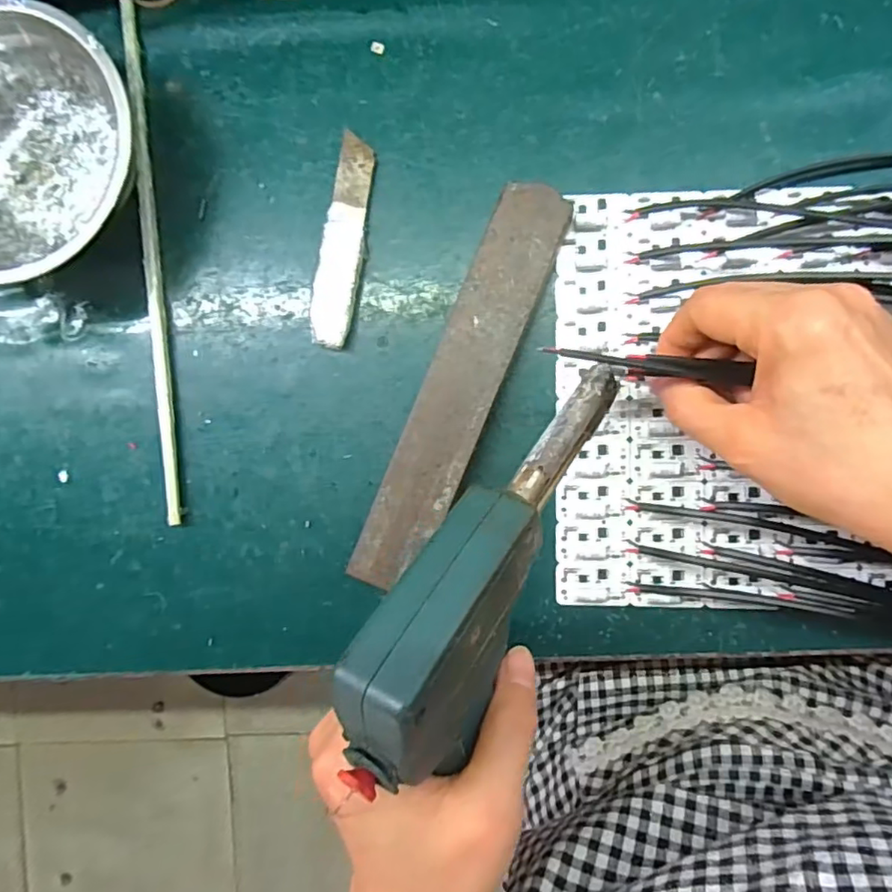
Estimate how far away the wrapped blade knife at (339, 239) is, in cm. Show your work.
Edges: (364, 141), (323, 348)
Physical span across the view: about 10.4 cm
Span in pixels = sqrt((364 - 323)^2 + (348 - 141)^2) = 211 px
Focal length: about 590 px
Depth = focal length * physical span / span in pixels = 590 * 10.4 / 211 = 29.1 cm
